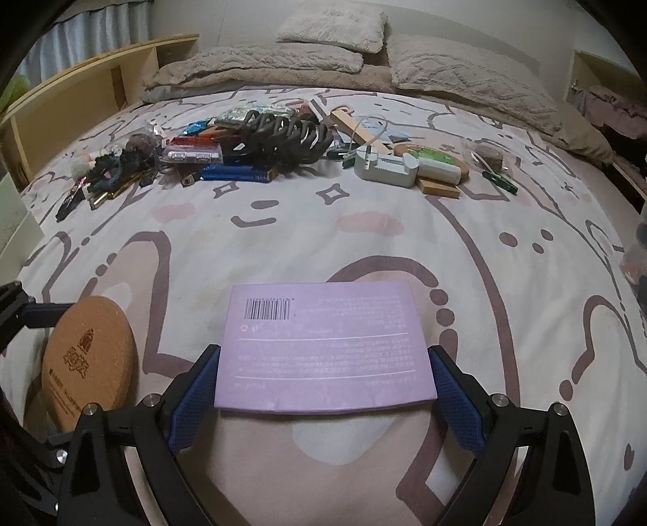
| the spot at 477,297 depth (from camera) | 136 millimetres |
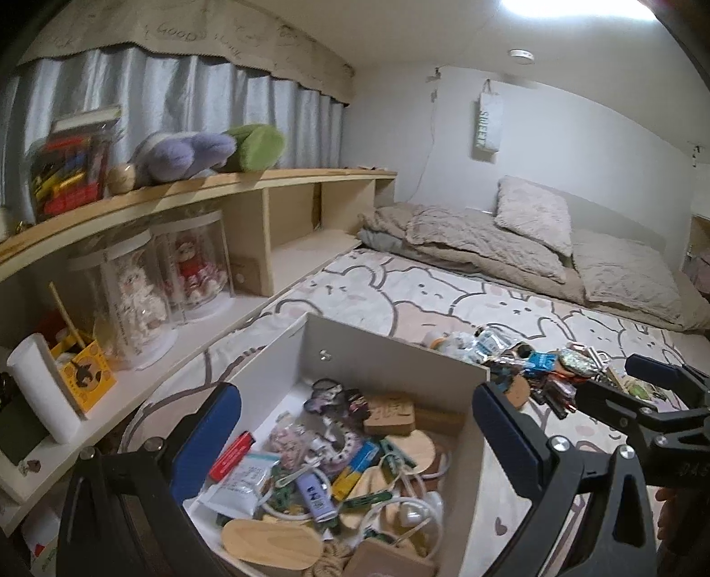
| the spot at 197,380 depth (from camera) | 380 millimetres |
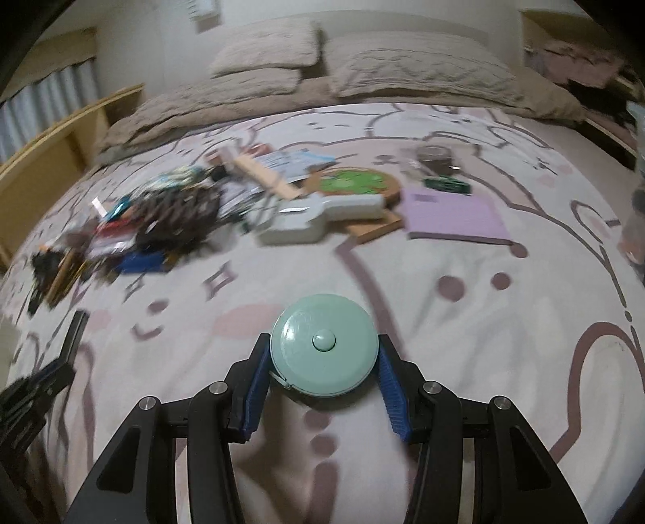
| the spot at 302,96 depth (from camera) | 569 millimetres |
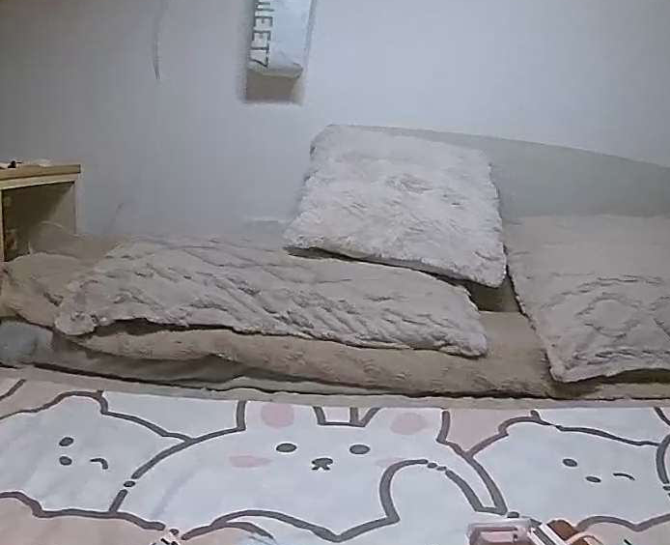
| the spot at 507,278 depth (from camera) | 1096 millimetres |
